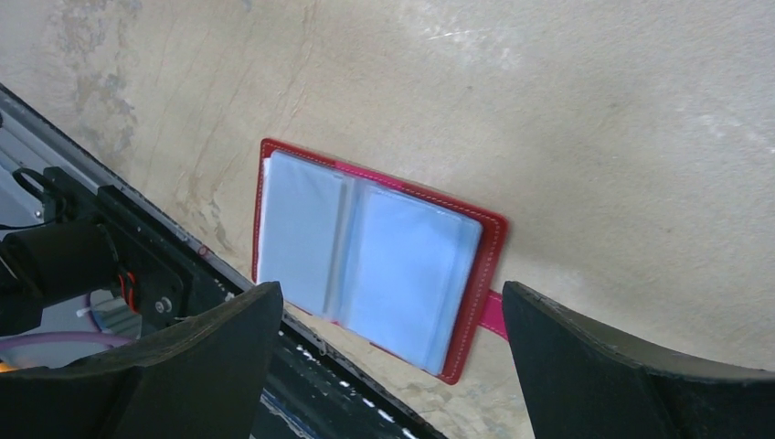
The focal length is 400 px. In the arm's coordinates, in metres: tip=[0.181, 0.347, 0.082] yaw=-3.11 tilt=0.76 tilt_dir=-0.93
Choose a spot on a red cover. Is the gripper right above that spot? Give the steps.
Red cover: pixel (477, 296)
Going straight down, the gripper lands at: (447, 255)
Error right in the picture ≈ 0.014 m
Error up in the picture ≈ -0.022 m
Picture right, in the arm's axes = (cos(yaw), sin(yaw)) = (cos(-3.11), sin(-3.11)) = (-1.000, -0.032)
Picture up, in the arm's axes = (-sin(yaw), cos(yaw)) = (0.032, -1.000)
Move = error right · picture right + error up · picture up = 0.014 · (-1.000, -0.032) + (-0.022) · (0.032, -1.000) = (-0.015, 0.022) m
Goal = tip + move = (0.181, 0.347) + (-0.015, 0.022) = (0.166, 0.369) m
Distance to move = √((-0.015)² + 0.022²) = 0.027 m
Lined up (within 0.02 m)? 0.027 ≥ 0.02, so no
